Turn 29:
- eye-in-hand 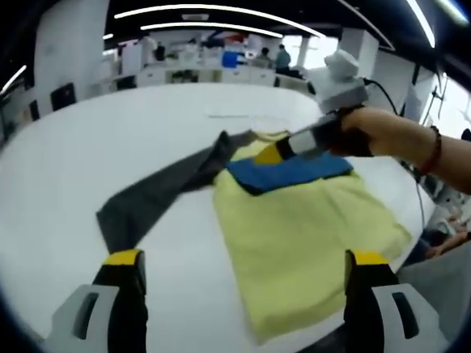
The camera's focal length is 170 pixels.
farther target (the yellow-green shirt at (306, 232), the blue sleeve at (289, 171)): The blue sleeve.
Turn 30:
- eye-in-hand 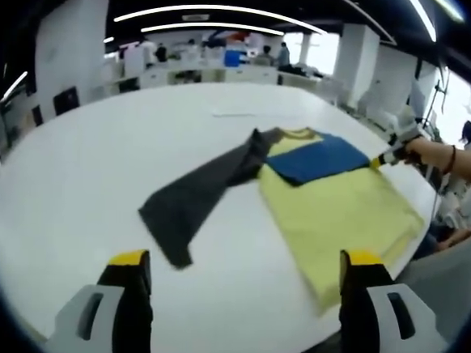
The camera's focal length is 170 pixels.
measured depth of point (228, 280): 16.6 centimeters.
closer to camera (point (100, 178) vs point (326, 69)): Point (100, 178).
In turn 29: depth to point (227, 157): 32.8 centimeters.
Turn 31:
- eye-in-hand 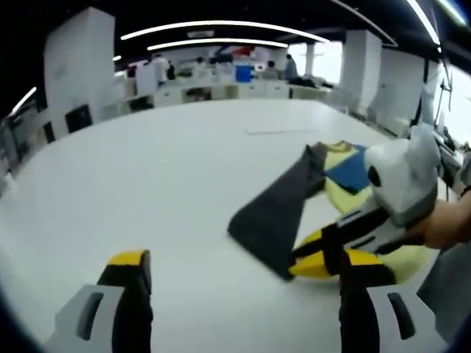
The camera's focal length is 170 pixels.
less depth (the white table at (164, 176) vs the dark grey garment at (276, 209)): The dark grey garment.
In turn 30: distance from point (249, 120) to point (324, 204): 35.0 centimeters.
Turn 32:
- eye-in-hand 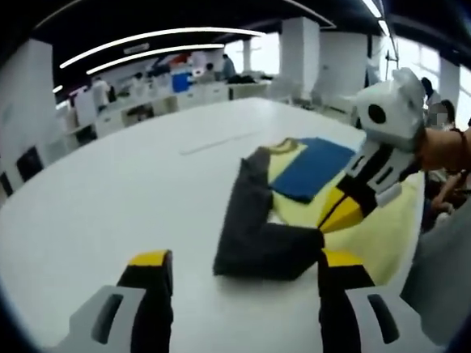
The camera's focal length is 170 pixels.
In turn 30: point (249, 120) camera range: 50.7 centimeters.
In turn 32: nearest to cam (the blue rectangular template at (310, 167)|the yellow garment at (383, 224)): The yellow garment.
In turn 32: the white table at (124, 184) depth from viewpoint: 37.8 centimeters.
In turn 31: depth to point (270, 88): 227.0 centimeters.
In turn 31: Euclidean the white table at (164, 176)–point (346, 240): 34.4 centimeters.
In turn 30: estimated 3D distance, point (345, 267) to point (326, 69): 590.5 centimeters.
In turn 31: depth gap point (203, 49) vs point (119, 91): 285.2 centimeters.
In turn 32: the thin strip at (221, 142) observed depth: 53.6 centimeters.
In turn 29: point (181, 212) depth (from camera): 23.2 centimeters.
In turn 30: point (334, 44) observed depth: 337.4 centimeters.
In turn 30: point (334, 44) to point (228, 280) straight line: 598.9 centimeters.
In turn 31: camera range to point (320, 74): 432.5 centimeters.
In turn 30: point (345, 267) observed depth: 7.7 centimeters.
